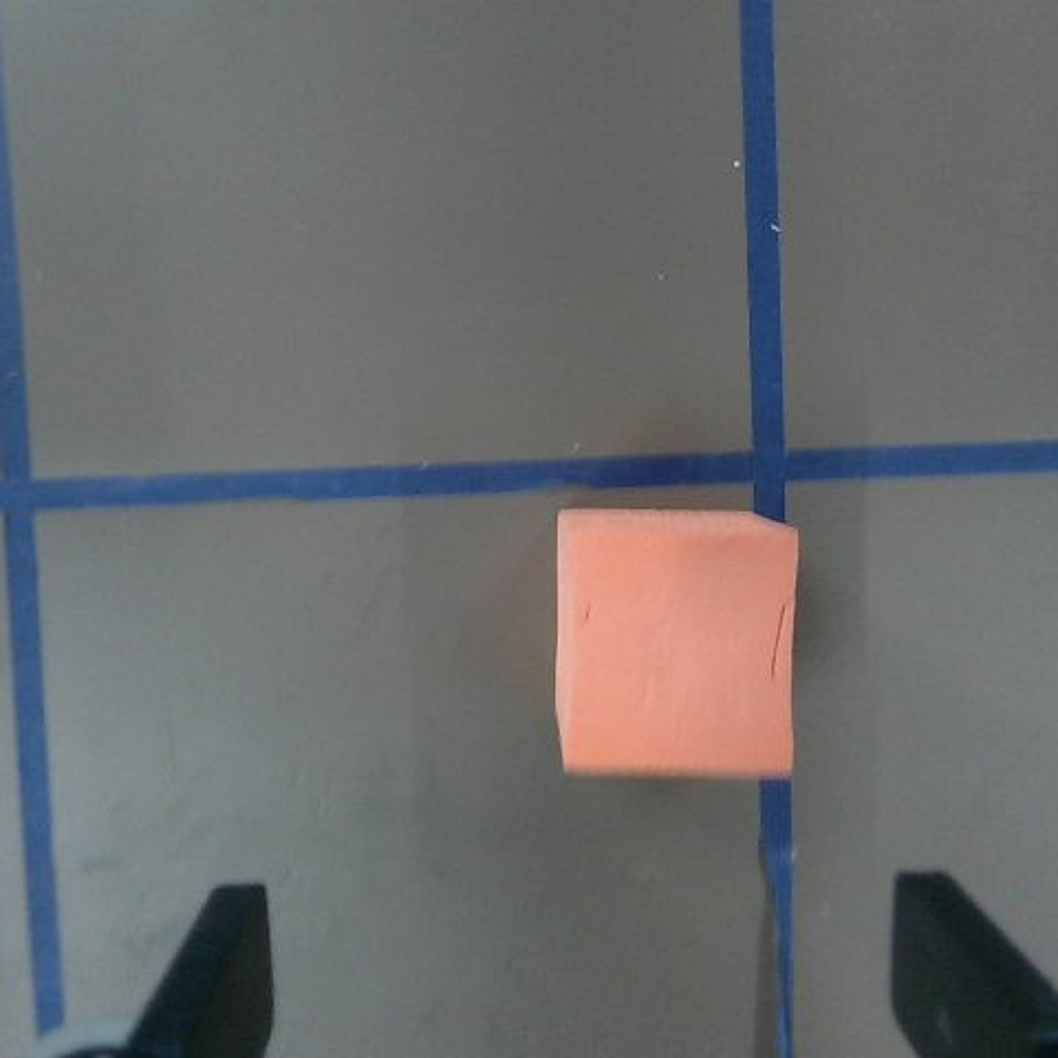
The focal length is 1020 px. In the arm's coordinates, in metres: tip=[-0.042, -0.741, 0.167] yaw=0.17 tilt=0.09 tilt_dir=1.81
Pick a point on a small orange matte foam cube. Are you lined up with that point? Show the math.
Small orange matte foam cube: at (673, 596)
Spot straight below the gripper: (545, 709)
Error right in the image ≈ 0.032 m
Error up in the image ≈ 0.039 m
Image right, in the arm's axes = (cos(yaw), sin(yaw)) = (cos(0.17), sin(0.17)) = (0.986, 0.169)
Image up, in the arm's axes = (-sin(yaw), cos(yaw)) = (-0.169, 0.986)
Move = error right * image right + error up * image up = 0.032 * (0.986, 0.169) + 0.039 * (-0.169, 0.986) = (0.025, 0.044) m
Goal = tip + move = (-0.042, -0.741) + (0.025, 0.044) = (-0.017, -0.697) m
Length of the move = sqrt(0.025^2 + 0.044^2) = 0.051 m
Lined up (within 0.02 m)? 0.051 >= 0.02, so no
